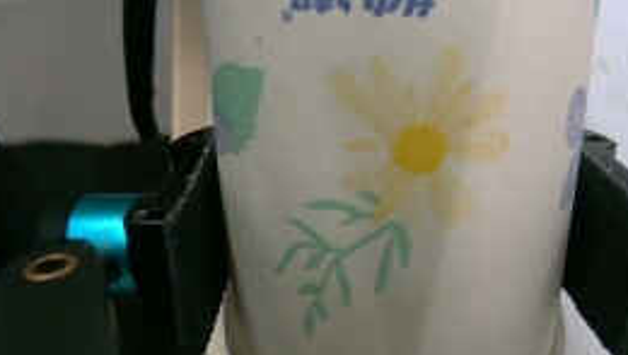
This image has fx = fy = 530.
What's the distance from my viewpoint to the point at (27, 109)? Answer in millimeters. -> 1101 millimeters
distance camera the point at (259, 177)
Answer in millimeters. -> 78 millimeters
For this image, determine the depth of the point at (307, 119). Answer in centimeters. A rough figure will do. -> 7 centimeters
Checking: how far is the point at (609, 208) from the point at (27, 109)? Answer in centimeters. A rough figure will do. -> 120 centimeters
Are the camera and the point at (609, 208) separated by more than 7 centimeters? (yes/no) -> yes
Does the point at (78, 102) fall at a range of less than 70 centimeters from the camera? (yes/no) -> no
